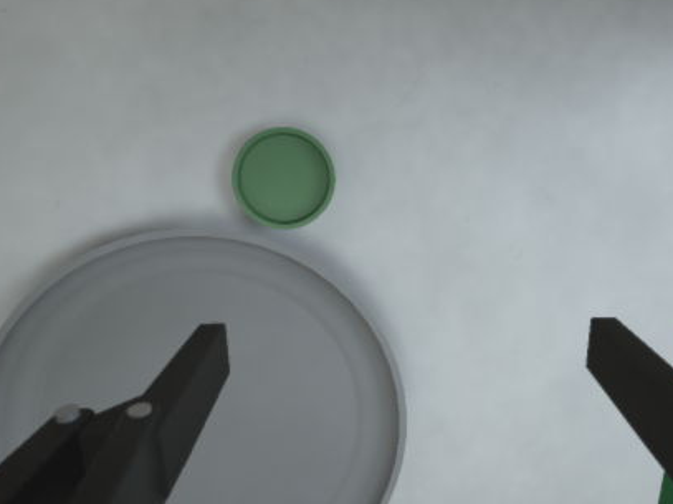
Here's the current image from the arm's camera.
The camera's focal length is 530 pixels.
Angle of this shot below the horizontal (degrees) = 80
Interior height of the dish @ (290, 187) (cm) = 0.7
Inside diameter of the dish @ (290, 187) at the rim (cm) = 5.0
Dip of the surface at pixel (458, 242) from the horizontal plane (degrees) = 0
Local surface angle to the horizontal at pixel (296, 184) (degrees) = 0
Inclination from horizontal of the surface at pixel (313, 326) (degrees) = 2
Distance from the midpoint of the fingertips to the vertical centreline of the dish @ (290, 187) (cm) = 6.1
